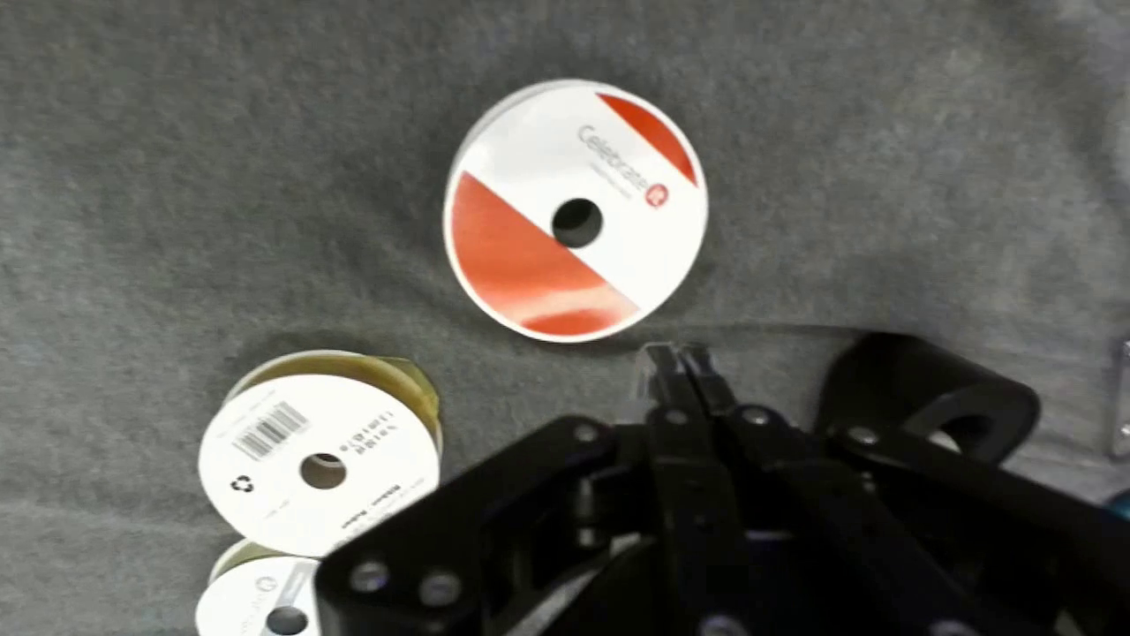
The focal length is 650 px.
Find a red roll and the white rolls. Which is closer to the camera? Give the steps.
Red roll: pixel (576, 184), depth ≈ 23.7 cm
White rolls: pixel (282, 481), depth ≈ 28.3 cm
Depths: 23.7 < 28.3
Closer: red roll
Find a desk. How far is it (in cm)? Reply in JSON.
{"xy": [177, 177], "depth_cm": 24.4}
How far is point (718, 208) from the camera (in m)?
0.278
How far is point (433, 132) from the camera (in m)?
0.249
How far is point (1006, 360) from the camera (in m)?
0.333
